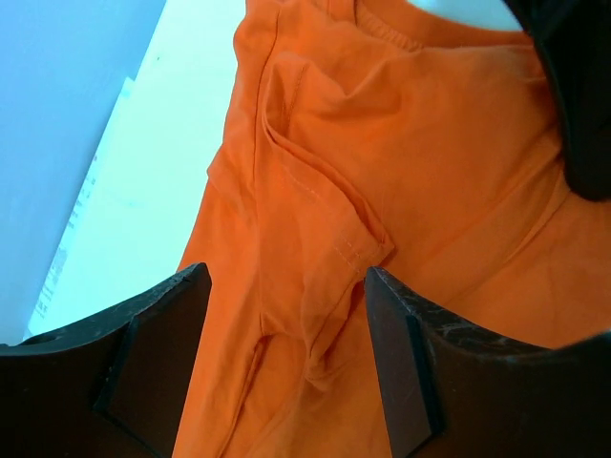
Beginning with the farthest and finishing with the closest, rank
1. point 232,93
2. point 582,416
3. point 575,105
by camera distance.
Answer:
point 232,93 → point 575,105 → point 582,416

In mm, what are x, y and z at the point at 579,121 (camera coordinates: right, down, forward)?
(97, -38, 128)

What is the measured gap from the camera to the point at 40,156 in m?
0.360

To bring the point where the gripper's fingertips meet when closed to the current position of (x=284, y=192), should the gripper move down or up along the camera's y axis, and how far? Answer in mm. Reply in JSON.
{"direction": "up", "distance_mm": 41}

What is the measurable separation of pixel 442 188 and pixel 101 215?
0.313m

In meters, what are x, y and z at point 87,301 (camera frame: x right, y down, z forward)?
(-0.199, 0.065, 0.351)

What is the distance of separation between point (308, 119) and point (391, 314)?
0.150 metres

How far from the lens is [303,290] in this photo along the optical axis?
8.45 inches

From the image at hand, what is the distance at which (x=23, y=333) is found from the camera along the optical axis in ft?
1.396

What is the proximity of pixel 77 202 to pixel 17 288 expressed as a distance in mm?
114

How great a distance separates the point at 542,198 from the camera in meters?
0.154

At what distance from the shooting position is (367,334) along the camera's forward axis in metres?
0.187

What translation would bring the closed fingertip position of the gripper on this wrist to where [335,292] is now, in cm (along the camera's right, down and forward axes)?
(2.4, 1.3, 3.6)

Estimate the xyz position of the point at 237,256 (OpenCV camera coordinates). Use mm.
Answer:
(-41, 16, 250)

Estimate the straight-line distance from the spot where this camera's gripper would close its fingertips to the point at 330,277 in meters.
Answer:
0.045

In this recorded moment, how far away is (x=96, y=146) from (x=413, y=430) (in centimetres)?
41.4

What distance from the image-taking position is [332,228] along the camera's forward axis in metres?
0.196

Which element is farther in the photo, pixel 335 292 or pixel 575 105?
pixel 335 292

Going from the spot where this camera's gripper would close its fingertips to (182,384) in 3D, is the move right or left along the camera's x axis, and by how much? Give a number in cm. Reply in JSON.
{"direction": "left", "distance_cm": 3.2}

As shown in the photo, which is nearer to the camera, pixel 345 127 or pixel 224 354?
pixel 345 127

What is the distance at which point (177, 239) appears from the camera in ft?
0.959

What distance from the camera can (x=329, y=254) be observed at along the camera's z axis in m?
0.193

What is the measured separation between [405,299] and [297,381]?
13.3cm

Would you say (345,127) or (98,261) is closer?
(345,127)

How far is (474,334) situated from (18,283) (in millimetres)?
464

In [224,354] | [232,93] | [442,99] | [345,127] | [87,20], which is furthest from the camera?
[87,20]

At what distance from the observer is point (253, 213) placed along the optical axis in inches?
9.39
